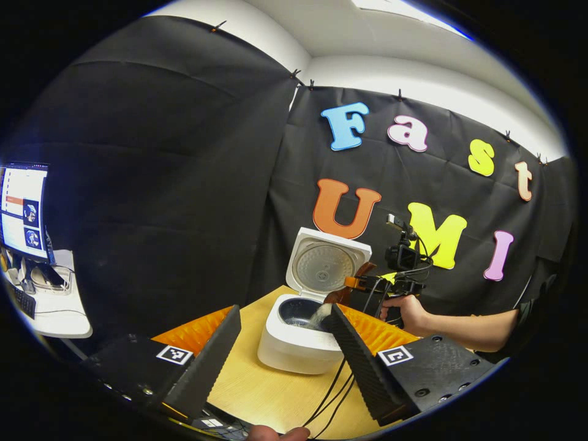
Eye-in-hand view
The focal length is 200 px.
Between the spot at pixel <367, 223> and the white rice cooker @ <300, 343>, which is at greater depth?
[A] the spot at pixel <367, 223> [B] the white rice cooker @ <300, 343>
A

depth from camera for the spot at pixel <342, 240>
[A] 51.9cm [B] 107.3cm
A

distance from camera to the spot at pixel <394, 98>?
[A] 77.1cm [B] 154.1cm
A

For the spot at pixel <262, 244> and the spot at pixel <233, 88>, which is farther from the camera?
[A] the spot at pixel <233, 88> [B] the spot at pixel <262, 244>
B

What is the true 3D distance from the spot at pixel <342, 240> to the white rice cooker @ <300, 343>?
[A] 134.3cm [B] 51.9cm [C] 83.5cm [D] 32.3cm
D

